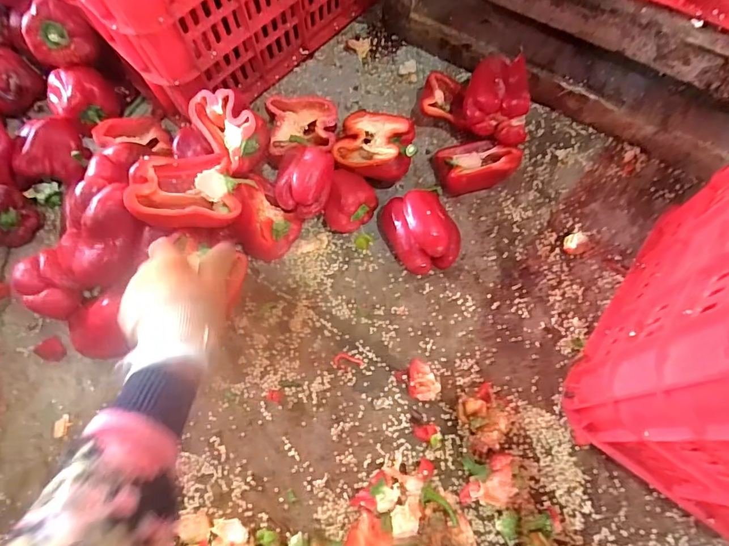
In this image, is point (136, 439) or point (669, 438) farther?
point (669, 438)

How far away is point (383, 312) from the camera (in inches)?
20.88

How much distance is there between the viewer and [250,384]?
506 mm

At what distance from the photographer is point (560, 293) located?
1.760ft

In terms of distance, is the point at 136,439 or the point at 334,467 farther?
the point at 334,467

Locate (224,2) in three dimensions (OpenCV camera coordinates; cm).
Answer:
(-16.2, -31.3, 50.0)

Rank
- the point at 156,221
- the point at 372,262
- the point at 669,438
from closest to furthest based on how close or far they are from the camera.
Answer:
the point at 669,438
the point at 156,221
the point at 372,262

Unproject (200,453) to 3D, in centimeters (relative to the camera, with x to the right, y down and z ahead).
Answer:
(-18.3, 20.3, 48.4)

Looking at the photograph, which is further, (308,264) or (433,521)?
(308,264)

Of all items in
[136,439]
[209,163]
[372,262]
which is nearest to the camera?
[136,439]

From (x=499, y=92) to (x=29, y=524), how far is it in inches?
22.87

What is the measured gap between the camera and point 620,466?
472mm

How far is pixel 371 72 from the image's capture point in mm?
645

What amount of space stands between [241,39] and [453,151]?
309 millimetres

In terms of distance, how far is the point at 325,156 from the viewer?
0.504 meters

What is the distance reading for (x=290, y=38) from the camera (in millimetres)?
616

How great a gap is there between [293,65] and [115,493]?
0.585 meters

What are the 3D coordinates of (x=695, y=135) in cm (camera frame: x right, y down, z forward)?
(42.2, -17.6, 55.1)

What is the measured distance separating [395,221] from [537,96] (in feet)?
0.931

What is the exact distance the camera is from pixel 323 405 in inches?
19.63

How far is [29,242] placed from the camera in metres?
0.563

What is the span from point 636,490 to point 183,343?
0.491 metres

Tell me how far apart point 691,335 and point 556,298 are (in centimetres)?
22.7
